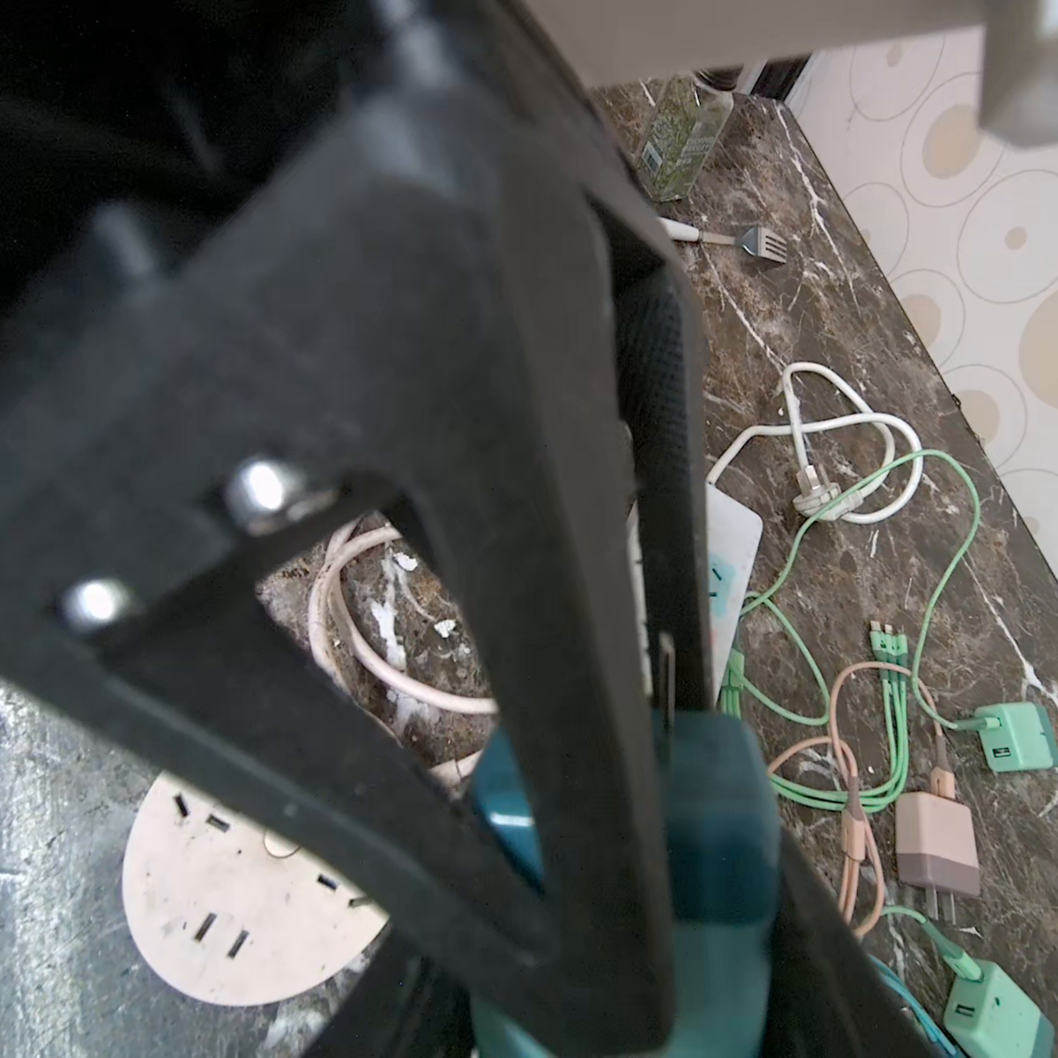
**I'm curious how wide the plug at pixel column 1020, row 747 is. Use metres.**
approximately 0.049 m

**Checking: how far is the bottle at pixel column 674, row 152 from my camera right now? Use metres.**
approximately 0.474 m

**How far apart, point to point, are the plug at pixel column 1020, row 747 and the bottle at pixel column 674, row 152? Use metres.**
approximately 0.478 m

